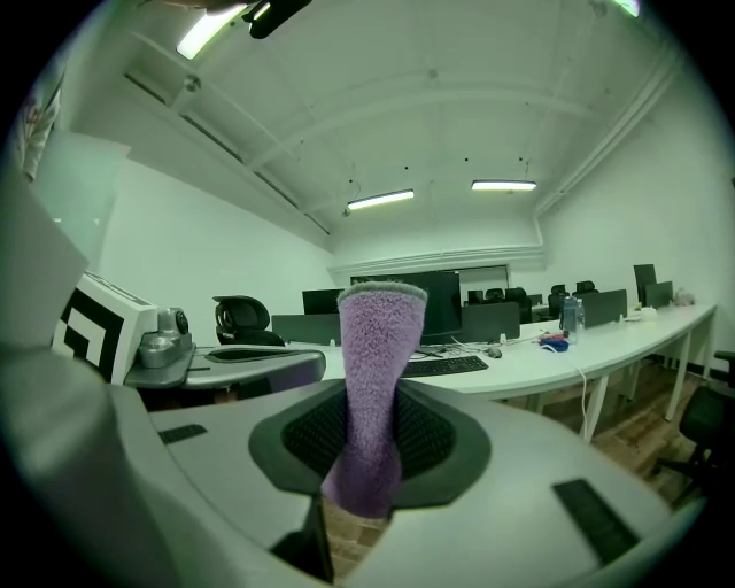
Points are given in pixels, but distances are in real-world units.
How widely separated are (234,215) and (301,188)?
1627 millimetres

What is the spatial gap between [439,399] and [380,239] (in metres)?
4.454

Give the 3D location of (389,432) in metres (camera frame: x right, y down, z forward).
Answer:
(0.011, 0.084, 0.087)

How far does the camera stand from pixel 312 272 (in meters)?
3.752

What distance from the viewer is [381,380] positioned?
0.090 metres

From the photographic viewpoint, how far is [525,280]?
3207mm

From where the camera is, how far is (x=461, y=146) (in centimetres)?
214.6

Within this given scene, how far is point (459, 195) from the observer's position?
335.6 centimetres

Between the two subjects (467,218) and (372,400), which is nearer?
(372,400)

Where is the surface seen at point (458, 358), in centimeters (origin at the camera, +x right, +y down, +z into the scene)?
(41.3, 31.1, 74.2)

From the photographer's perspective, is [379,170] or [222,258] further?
[379,170]

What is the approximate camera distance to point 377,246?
14.133ft

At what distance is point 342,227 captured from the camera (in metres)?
4.643

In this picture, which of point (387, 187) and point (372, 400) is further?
point (387, 187)

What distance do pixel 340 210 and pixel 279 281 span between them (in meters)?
2.281

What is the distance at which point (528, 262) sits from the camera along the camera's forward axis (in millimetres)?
3154

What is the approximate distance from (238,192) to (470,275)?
4.907m

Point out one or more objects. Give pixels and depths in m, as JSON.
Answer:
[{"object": "purple towelling cloth", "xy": [377, 368], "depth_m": 0.092}]
